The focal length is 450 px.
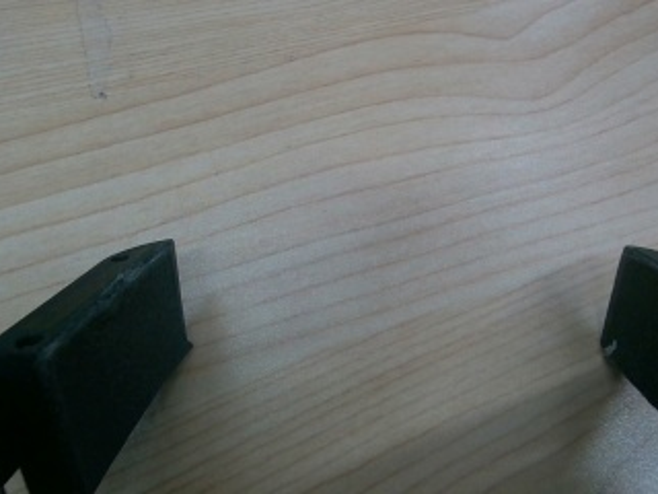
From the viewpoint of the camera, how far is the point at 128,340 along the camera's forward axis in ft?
0.23

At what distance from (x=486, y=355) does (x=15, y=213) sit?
118 mm

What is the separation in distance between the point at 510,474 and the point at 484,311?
0.03m

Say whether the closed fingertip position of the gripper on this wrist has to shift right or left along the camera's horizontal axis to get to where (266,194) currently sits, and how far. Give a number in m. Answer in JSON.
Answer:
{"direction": "left", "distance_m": 0.031}

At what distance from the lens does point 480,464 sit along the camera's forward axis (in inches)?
3.40

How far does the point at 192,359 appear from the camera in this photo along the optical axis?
9.8 centimetres

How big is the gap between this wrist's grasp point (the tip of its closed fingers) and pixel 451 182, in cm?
2.9

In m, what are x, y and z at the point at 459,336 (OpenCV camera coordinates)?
(0.029, 0.020, 0.097)

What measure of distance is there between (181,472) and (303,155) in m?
0.08

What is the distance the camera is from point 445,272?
4.07 inches

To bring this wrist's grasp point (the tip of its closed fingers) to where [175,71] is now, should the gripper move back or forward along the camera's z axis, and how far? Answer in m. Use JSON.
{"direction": "forward", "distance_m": 0.020}

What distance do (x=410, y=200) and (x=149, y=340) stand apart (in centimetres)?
6.7

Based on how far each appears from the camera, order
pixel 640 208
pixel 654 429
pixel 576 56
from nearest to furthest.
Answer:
pixel 654 429
pixel 640 208
pixel 576 56

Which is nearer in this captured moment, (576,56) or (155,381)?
(155,381)

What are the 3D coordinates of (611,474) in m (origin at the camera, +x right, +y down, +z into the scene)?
(0.056, 0.045, 0.084)

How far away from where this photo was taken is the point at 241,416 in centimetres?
9.2

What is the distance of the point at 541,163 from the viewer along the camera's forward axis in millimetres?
115

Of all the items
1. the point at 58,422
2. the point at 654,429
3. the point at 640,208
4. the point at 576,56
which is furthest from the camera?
the point at 576,56

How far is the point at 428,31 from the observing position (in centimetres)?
13.6

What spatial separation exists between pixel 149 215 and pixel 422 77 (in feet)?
0.28

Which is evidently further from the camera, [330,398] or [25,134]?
[25,134]

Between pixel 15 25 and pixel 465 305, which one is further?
pixel 15 25

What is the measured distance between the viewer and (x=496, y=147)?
117 millimetres

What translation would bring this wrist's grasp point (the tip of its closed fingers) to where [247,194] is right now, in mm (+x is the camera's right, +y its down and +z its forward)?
(-36, -21, 1)

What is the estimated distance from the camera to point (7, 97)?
0.429 ft

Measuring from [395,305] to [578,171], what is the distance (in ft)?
0.20

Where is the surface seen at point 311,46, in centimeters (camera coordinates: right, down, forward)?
(-0.5, -6.1, 13.5)
